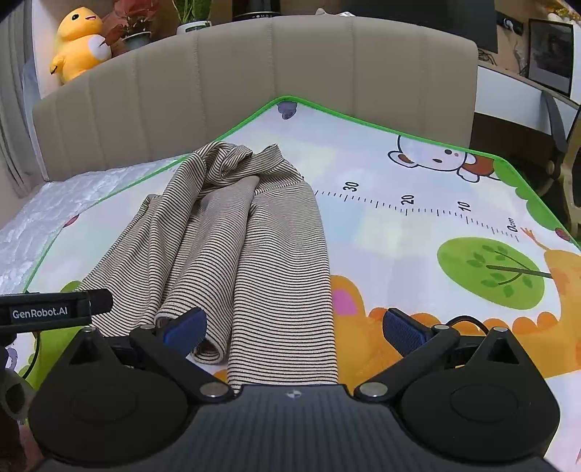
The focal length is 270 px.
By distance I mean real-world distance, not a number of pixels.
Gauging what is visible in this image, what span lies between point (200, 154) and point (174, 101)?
346 millimetres

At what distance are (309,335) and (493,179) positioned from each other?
0.51 metres

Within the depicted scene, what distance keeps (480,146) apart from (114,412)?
889mm

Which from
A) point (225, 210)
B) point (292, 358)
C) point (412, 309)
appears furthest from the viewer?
point (225, 210)

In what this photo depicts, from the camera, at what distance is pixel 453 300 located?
0.23 meters

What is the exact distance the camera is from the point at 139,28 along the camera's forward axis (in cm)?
58.0

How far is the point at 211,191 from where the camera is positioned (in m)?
0.37

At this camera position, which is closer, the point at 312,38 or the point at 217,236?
the point at 217,236

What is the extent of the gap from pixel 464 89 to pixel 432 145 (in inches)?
8.39

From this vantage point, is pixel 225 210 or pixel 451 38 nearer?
pixel 225 210

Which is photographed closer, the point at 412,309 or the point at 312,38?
the point at 412,309

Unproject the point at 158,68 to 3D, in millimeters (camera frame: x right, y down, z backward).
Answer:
(-292, -414, -514)

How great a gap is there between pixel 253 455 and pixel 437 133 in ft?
2.42

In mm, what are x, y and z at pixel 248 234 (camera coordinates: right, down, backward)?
(-31, -4, -289)

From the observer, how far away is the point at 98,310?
14.6 centimetres

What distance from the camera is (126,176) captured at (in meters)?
0.58

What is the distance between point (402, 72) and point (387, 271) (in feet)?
1.63

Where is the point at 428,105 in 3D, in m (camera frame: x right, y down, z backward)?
(0.367, -0.322, -0.525)

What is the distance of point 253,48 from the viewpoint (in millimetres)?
496

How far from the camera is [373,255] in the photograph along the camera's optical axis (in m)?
0.29

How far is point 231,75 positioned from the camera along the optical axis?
53.7 cm

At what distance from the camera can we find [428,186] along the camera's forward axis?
407mm

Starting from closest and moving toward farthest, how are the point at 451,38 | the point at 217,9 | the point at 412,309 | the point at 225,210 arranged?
the point at 412,309, the point at 225,210, the point at 451,38, the point at 217,9
